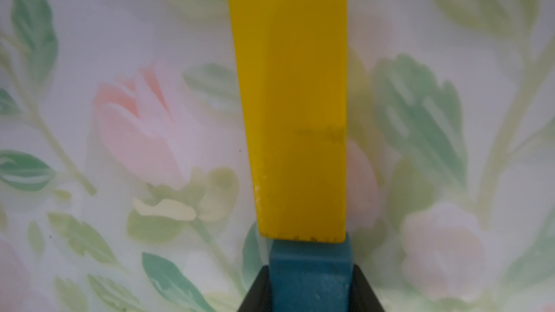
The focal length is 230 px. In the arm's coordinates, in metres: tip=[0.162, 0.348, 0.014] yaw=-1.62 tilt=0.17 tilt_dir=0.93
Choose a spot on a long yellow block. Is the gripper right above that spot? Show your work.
Long yellow block: at (307, 140)
Going straight down, the gripper lands at: (312, 268)
Offset right in the image ≈ -0.001 m
Offset up in the image ≈ 0.056 m
Image right, in the arm's axes = (cos(yaw), sin(yaw)) = (cos(-1.62), sin(-1.62)) = (-0.049, -0.999)
Image up, in the arm's axes = (-sin(yaw), cos(yaw)) = (0.999, -0.049)
Move = offset right · image right + offset up · image up = -0.001 · (-0.049, -0.999) + 0.056 · (0.999, -0.049) = (0.056, -0.002) m
New position = tip + move = (0.162, 0.348) + (0.056, -0.002) = (0.218, 0.346) m
Length of the move = √(0.056² + (-0.002)²) = 0.056 m
Lined up (within 0.02 m)? 0.056 ≥ 0.02, so no
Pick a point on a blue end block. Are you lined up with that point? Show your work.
Blue end block: at (309, 267)
Going straight down, the gripper lands at: (312, 268)
Offset right in the image ≈ 0.001 m
Offset up in the image ≈ 0.017 m
Image right, in the arm's axes = (cos(yaw), sin(yaw)) = (cos(-1.62), sin(-1.62)) = (-0.049, -0.999)
Image up, in the arm's axes = (-sin(yaw), cos(yaw)) = (0.999, -0.049)
Move = offset right · image right + offset up · image up = 0.001 · (-0.049, -0.999) + 0.017 · (0.999, -0.049) = (0.017, -0.002) m
New position = tip + move = (0.162, 0.348) + (0.017, -0.002) = (0.179, 0.346) m
Length of the move = √(0.017² + (-0.002)²) = 0.017 m
Lined up (within 0.02 m)? 0.017 < 0.02, so yes
